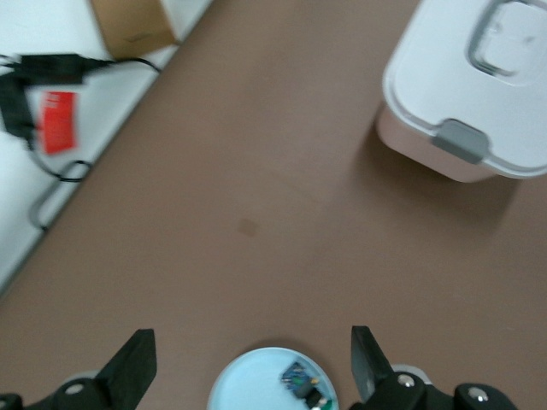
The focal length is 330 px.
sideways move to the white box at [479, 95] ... right by 25.8 cm
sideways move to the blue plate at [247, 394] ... left by 3.3 cm
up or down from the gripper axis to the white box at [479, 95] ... up
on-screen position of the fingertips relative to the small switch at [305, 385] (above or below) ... above
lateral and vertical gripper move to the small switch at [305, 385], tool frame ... right by 5.1 cm, then down by 21.3 cm
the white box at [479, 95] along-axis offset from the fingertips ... 25.3 cm
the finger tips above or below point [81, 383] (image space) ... above
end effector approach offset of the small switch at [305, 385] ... 28.3 cm
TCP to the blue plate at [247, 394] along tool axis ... 30.7 cm
